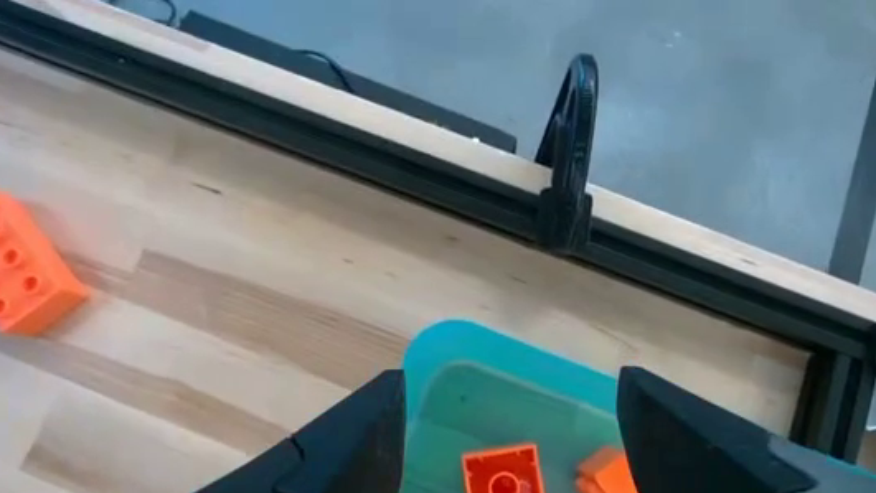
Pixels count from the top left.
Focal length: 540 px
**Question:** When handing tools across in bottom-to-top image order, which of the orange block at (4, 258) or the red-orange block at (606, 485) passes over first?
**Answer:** the red-orange block

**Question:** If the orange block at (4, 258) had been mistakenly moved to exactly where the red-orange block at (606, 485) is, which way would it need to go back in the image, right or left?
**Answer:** left

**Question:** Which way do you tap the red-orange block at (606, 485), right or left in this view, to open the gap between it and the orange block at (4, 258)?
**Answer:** right

